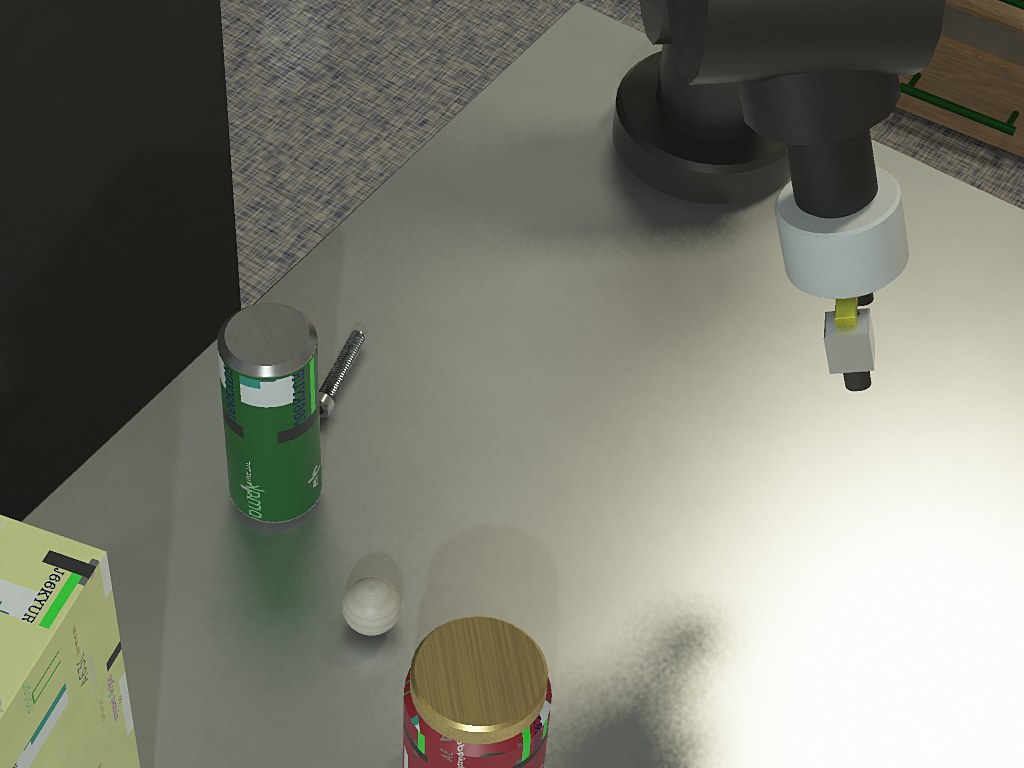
Operator: please estimate depth for the can at column 271, row 411
Report lengths in meters. Digits only.
Robot: 1.16
Operator: Taking the ball at column 371, row 605 as the reference, how far behind it is pixel column 786, row 168 in depth? Report lengths in meters. Digits only.
Robot: 0.26
Operator: Tell me which of the jar at column 476, row 698 and the bolt at column 339, row 372 sits nearer to the lens.
Robot: jar
Operator: Tell me which of pixel column 661, row 128 and pixel column 284, row 309 sits nearer to the lens.
Robot: pixel column 284, row 309
Operator: Is pixel column 203, row 675 nearer to the point the photo was taken from than pixel column 708, row 110?
Robot: yes
